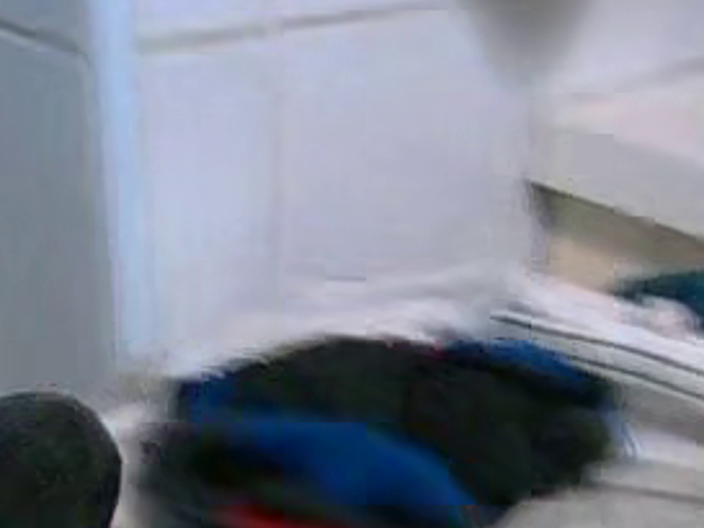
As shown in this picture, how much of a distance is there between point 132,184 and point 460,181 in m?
0.169

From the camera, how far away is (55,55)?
0.342 m

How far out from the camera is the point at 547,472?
25.0 centimetres

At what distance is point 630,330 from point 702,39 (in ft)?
1.113

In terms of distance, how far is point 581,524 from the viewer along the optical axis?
255 millimetres

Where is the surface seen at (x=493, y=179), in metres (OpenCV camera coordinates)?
(0.065, -0.038, 0.482)

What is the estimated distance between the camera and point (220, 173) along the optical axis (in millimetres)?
365

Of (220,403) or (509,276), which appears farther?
(509,276)

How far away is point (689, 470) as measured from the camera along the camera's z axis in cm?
26.6

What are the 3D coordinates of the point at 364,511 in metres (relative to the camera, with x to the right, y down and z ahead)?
(0.002, 0.044, 0.181)

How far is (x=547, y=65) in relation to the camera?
0.482 meters

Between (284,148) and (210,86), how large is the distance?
0.042m

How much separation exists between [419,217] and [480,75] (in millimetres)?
65

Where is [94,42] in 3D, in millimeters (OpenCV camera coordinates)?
(-78, -66, 326)

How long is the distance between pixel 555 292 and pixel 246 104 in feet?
0.428

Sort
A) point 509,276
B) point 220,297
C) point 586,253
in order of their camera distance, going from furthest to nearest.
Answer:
point 586,253 > point 220,297 > point 509,276

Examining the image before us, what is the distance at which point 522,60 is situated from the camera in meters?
0.467

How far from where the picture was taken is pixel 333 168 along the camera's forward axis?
0.405 metres

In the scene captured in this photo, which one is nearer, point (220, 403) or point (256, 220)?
point (220, 403)

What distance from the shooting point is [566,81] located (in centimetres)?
49.6

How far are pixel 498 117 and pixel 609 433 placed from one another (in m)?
0.235

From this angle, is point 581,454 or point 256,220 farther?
point 256,220

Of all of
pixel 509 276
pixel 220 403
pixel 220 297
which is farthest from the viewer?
pixel 220 297
